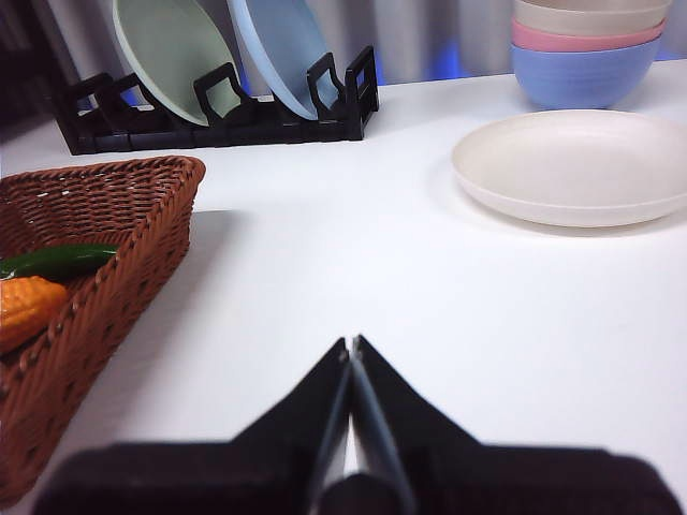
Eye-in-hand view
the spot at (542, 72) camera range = 50.8 centimeters
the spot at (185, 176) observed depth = 36.6 centimeters
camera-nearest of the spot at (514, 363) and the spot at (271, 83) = The spot at (514, 363)
